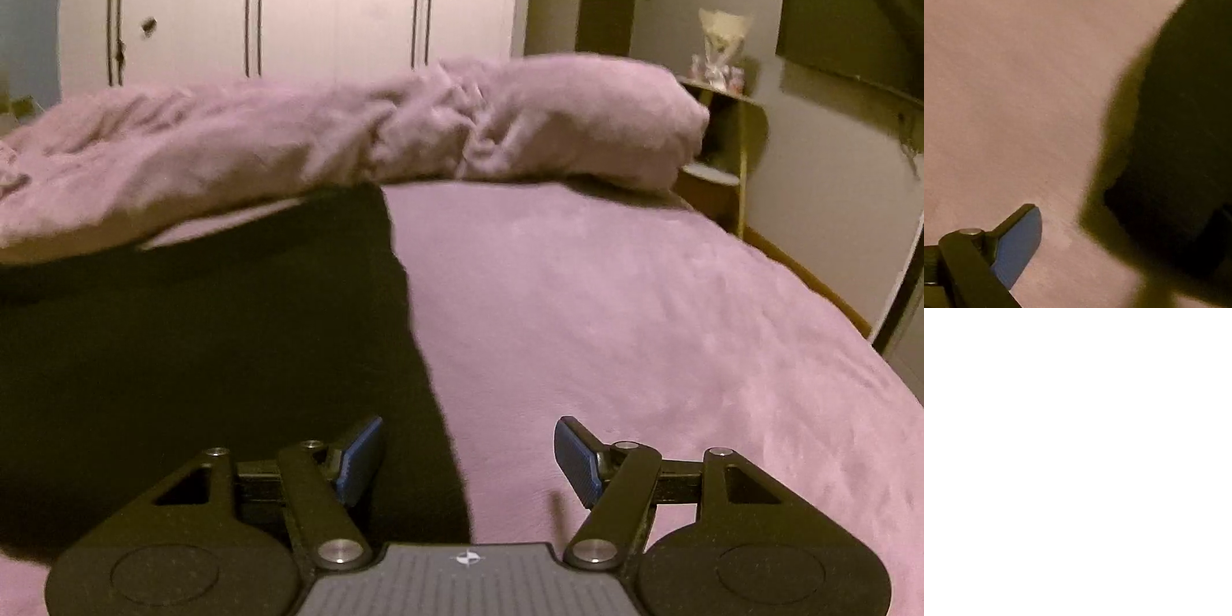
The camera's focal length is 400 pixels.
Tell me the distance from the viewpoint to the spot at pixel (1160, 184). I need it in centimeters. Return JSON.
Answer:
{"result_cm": 16.0}
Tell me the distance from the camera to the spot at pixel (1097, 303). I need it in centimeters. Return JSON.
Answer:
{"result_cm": 16.5}
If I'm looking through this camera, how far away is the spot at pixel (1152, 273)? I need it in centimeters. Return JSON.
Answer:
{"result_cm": 17.4}
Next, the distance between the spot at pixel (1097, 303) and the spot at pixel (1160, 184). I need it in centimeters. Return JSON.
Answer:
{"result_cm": 5.8}
